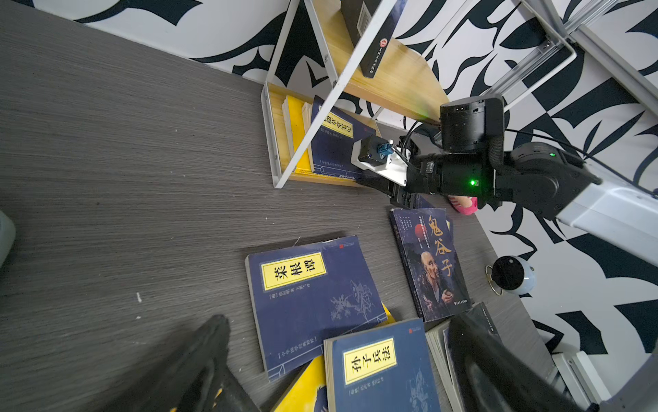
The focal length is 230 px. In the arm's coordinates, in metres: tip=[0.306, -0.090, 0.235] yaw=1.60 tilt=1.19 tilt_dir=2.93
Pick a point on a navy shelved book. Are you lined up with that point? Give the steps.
Navy shelved book: at (316, 299)
Going straight down, the gripper lands at: (228, 366)
Error right in the picture ≈ 0.092 m
Error up in the picture ≈ 0.072 m
Picture right, in the arm's axes = (cos(yaw), sin(yaw)) = (cos(1.60), sin(1.60)) = (-0.029, 1.000)
Picture up, in the arm's axes = (-sin(yaw), cos(yaw)) = (-1.000, -0.029)
Move = error right × picture right + error up × picture up = 0.092 × (-0.029, 1.000) + 0.072 × (-1.000, -0.029) = (-0.075, 0.090) m
Goal = tip + move = (0.306, -0.090) + (-0.075, 0.090) = (0.231, 0.000) m
Distance to move = √((-0.075)² + 0.090²) = 0.117 m
Lined up (within 0.02 m)? 0.117 ≥ 0.02, so no
